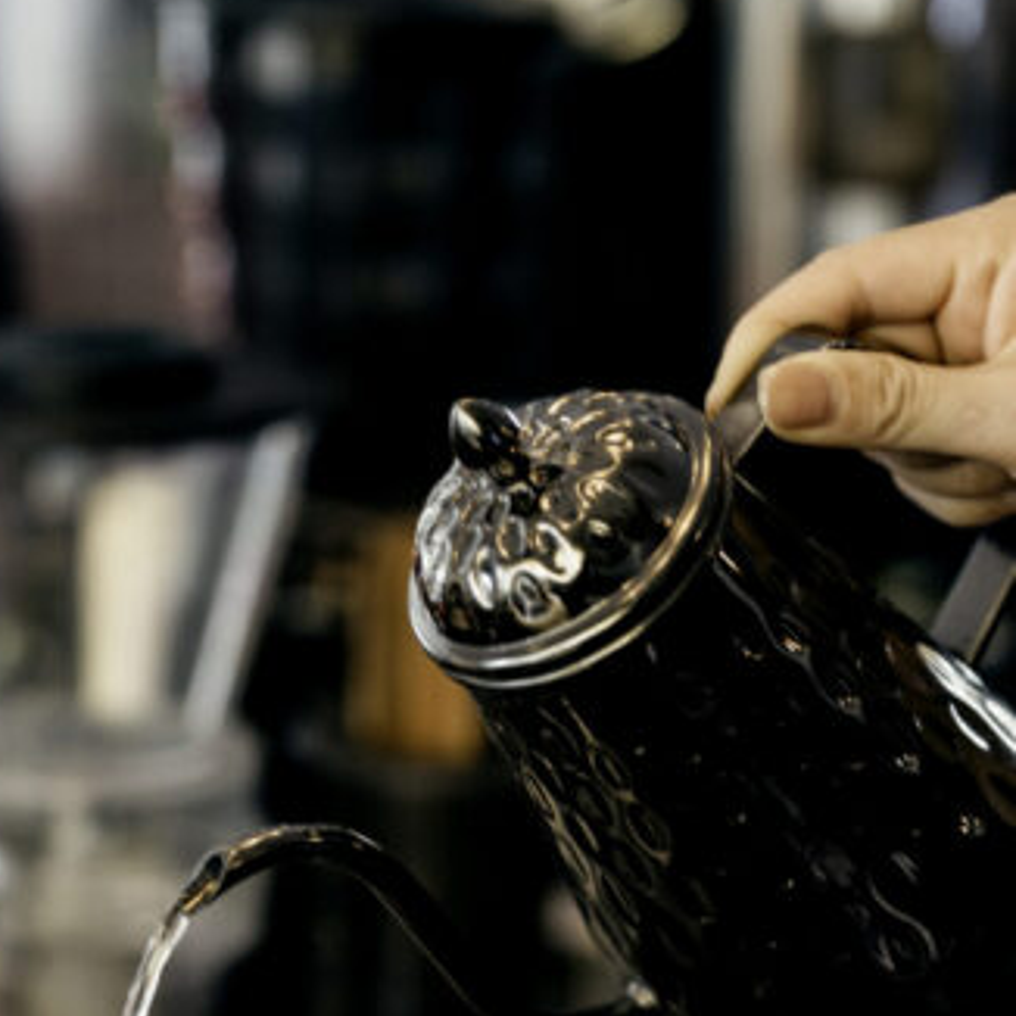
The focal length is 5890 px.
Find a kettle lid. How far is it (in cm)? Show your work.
Position in the image: (559, 528)
Edge pixels: (425, 646), (696, 409)
Size in the image = √((696 - 425)² + (646 - 409)²) = 360 px
True size ≈ 7.2 cm
Depth = focal length × true size / size in the image = 5890 × 7.2 / 360 = 117.8 cm
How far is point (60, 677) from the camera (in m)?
1.801
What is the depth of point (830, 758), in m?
1.210
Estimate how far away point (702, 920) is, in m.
1.226
